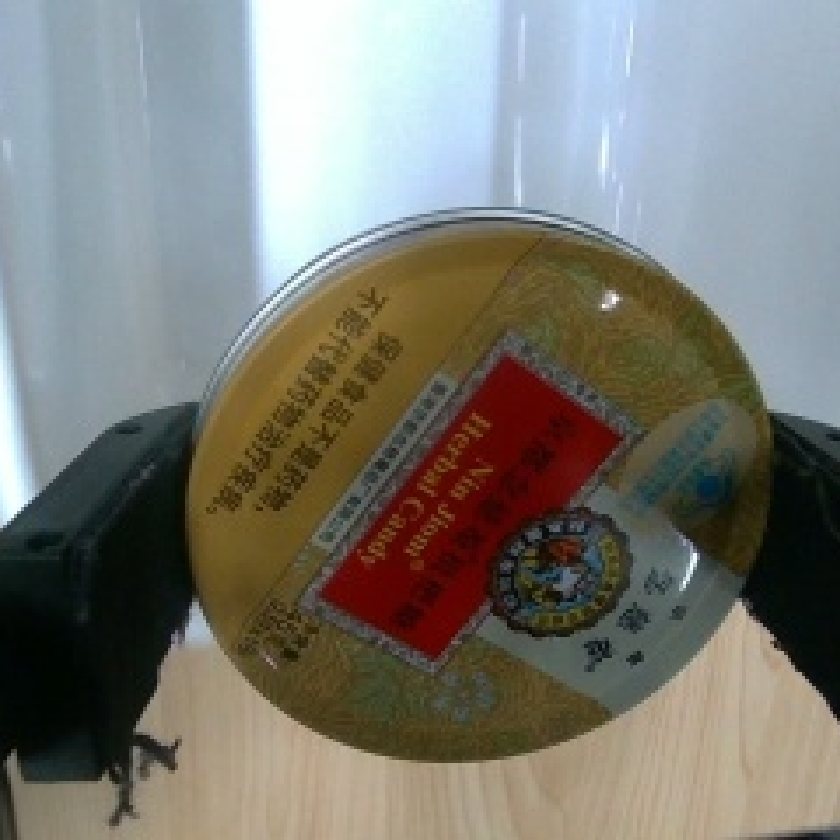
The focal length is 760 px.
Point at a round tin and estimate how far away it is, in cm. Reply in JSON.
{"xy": [481, 477], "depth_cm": 8.4}
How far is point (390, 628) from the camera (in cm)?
8.9
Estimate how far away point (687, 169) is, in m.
0.26
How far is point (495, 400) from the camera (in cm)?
8.2
